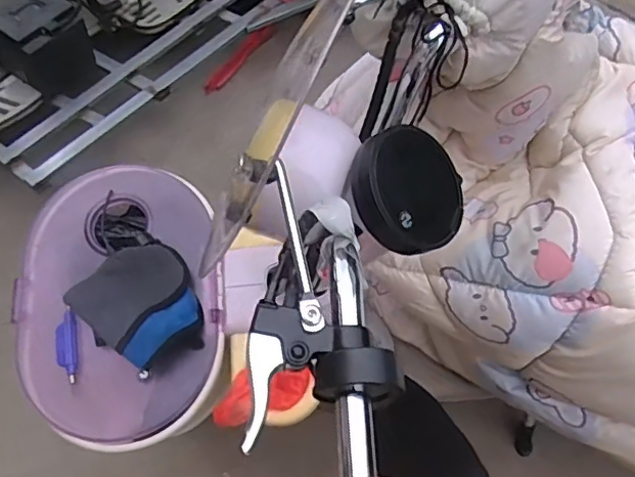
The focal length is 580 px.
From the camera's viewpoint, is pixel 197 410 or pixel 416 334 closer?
pixel 197 410

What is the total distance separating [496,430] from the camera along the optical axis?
1347 mm

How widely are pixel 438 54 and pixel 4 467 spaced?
4.297ft

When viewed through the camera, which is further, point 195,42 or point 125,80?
point 195,42

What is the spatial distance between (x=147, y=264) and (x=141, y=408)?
0.17 meters

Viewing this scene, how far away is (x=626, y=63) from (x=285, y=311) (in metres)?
0.71

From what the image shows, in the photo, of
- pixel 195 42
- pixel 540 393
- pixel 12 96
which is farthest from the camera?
pixel 195 42

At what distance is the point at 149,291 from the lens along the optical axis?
70.6cm

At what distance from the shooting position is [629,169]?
0.73 m

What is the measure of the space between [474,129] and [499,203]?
0.11 meters

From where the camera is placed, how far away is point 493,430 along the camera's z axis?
4.421ft

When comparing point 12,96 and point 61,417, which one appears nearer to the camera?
point 61,417

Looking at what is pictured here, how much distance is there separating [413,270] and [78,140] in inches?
42.94

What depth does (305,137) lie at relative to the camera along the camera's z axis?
0.54m

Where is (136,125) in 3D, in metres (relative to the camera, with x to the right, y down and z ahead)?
(-0.585, -0.365, 1.847)

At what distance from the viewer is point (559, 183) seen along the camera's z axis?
73.5 centimetres

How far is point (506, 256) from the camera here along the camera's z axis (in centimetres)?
73.3

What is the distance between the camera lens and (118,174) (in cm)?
78.7

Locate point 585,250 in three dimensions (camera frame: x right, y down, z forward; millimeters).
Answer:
(315, 14, 696)

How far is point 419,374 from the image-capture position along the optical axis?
3.575 ft

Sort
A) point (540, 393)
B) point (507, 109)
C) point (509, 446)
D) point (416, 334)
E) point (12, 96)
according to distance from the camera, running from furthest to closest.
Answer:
point (12, 96)
point (509, 446)
point (416, 334)
point (540, 393)
point (507, 109)

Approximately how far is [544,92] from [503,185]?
0.553 ft

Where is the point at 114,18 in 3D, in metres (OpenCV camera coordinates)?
(-0.624, -0.672, 1.751)
